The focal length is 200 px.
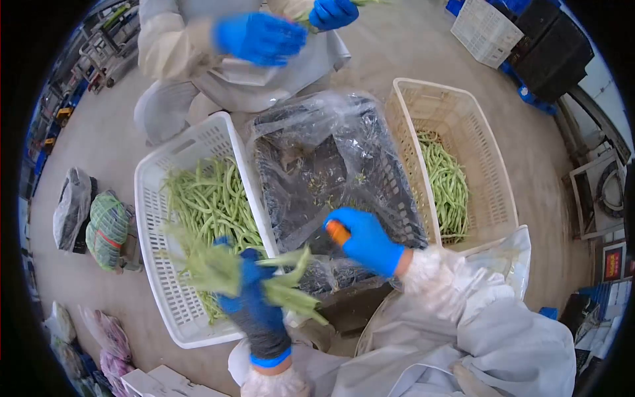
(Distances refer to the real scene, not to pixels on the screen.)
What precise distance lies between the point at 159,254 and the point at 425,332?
0.790 meters

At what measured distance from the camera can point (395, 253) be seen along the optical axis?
0.303 metres

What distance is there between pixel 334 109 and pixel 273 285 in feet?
1.580

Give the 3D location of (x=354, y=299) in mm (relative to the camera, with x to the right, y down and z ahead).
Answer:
(87, 337, 712)

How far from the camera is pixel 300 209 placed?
23.16 inches

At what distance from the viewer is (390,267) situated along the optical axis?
301mm

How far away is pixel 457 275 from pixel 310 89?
733mm

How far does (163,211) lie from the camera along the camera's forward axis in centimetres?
56.9

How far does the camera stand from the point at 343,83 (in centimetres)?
101.5

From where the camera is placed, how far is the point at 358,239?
0.315 m

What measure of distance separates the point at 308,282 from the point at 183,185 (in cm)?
61.2

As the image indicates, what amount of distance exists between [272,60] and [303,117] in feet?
0.946

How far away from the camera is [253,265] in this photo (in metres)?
0.224

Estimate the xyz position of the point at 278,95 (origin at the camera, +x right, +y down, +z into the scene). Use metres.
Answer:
(-0.194, -0.425, 0.657)

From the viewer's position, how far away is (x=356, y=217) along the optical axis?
0.323m

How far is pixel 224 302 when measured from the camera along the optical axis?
20.4 centimetres

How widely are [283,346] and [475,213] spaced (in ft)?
2.909

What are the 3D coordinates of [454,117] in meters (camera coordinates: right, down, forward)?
(0.595, -0.443, 0.780)
